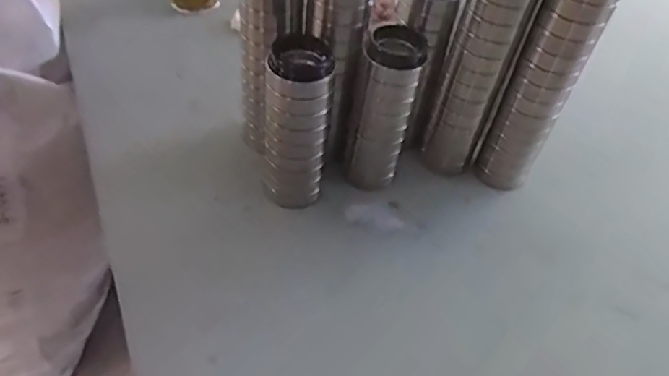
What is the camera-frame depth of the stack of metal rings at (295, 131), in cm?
58.6
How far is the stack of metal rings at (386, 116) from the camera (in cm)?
62.0
